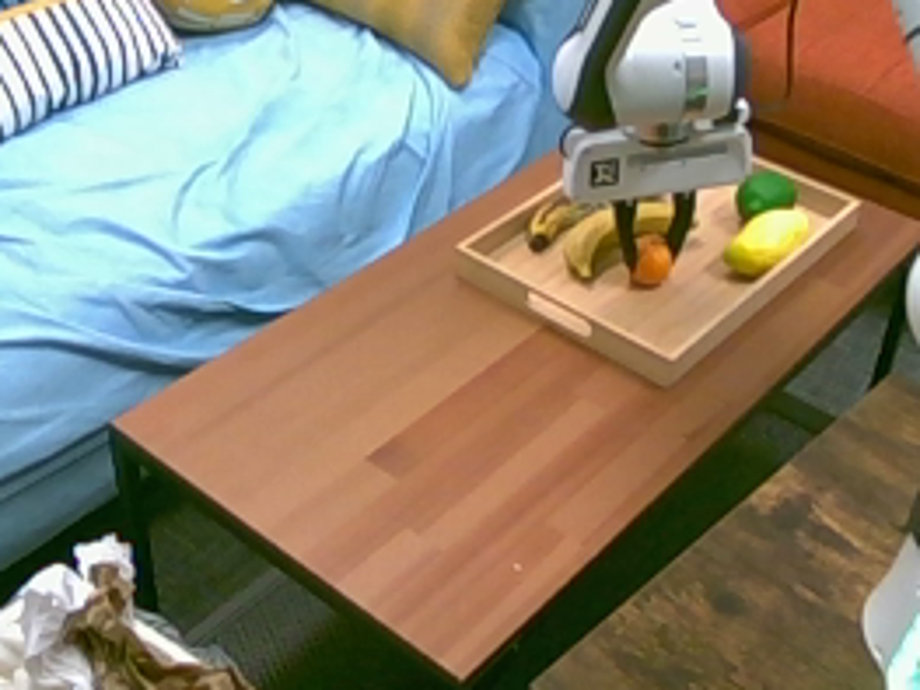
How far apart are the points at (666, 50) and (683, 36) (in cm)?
2.5
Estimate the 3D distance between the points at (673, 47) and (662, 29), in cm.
2.6
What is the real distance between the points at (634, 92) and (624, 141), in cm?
16.8
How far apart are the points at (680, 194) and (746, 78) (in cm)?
22.1
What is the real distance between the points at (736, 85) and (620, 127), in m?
0.112
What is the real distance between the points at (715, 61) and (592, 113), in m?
0.122
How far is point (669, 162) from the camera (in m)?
1.451
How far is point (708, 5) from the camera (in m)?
1.310
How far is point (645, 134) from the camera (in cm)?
140.9
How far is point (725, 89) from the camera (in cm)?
128.1
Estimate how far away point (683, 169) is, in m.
1.458
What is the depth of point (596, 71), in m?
1.247
